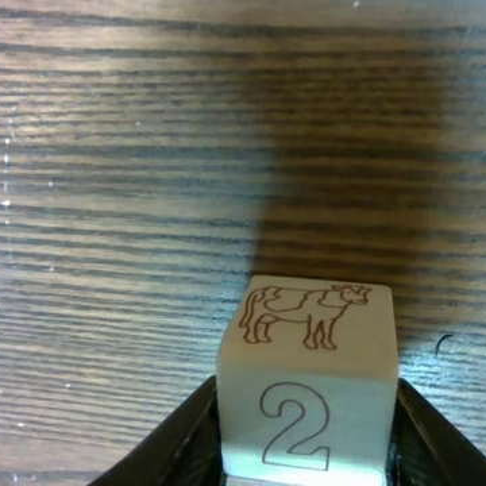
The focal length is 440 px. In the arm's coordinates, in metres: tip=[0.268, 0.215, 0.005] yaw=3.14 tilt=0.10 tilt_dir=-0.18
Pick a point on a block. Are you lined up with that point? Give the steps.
Block: pixel (309, 344)
Where the gripper would land: (303, 402)
Gap right in the image ≈ 0.002 m
Gap up in the image ≈ 0.023 m
Image right, in the arm's axes = (cos(yaw), sin(yaw)) = (cos(3.14), sin(3.14)) = (-1.000, 0.002)
Image up, in the arm's axes = (-sin(yaw), cos(yaw)) = (-0.002, -1.000)
Move = gap right × image right + gap up × image up = 0.002 × (-1.000, 0.002) + 0.023 × (-0.002, -1.000) = (-0.002, -0.023) m
New position = tip + move = (0.268, 0.215) + (-0.002, -0.023) = (0.266, 0.192) m
Length of the move = √((-0.002)² + (-0.023)²) = 0.023 m
Lined up (within 0.02 m)? 0.023 ≥ 0.02, so no
